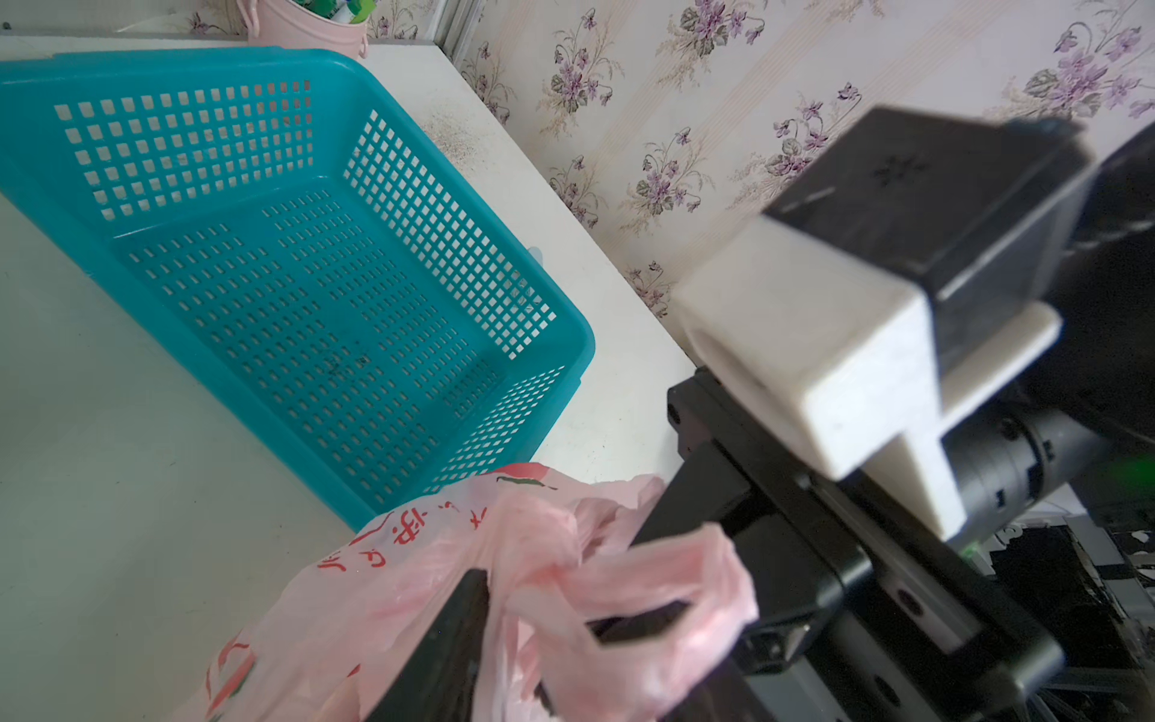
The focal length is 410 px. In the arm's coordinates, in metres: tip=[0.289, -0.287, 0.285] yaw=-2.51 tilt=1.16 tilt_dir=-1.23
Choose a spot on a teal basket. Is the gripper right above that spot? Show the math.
Teal basket: pixel (187, 144)
Where the gripper would land: (352, 632)
Offset right in the image ≈ -0.204 m
Offset up in the image ≈ 0.280 m
Image right, in the arm's axes = (cos(yaw), sin(yaw)) = (cos(-2.51), sin(-2.51)) = (-0.807, -0.590)
Image up, in the arm's axes = (-sin(yaw), cos(yaw)) = (0.590, -0.807)
Move = offset right · image right + offset up · image up = -0.204 · (-0.807, -0.590) + 0.280 · (0.590, -0.807) = (0.330, -0.106) m
New position = tip + move = (0.289, -0.287) + (0.330, -0.106) = (0.619, -0.393) m
Distance to move = √(0.330² + (-0.106)²) = 0.347 m
Lined up (within 0.02 m)? 0.347 ≥ 0.02, so no
